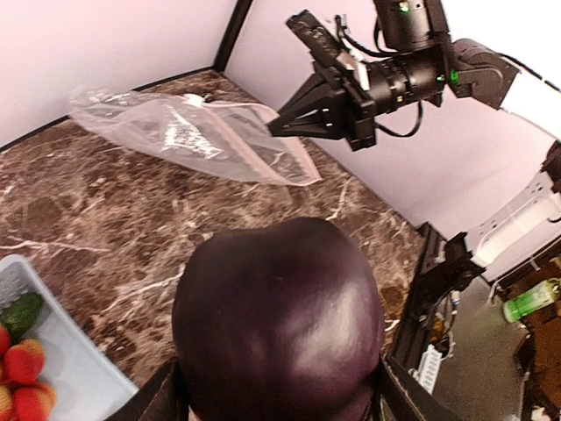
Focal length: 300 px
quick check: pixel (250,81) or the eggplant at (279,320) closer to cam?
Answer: The eggplant at (279,320).
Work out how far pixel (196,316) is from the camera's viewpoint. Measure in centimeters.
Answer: About 7.5 cm.
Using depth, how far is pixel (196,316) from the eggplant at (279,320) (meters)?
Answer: About 0.023 m.
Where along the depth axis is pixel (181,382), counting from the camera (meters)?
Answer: About 0.083 m.
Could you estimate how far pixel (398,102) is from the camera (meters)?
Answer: About 0.283 m.
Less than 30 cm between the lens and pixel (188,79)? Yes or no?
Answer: No.
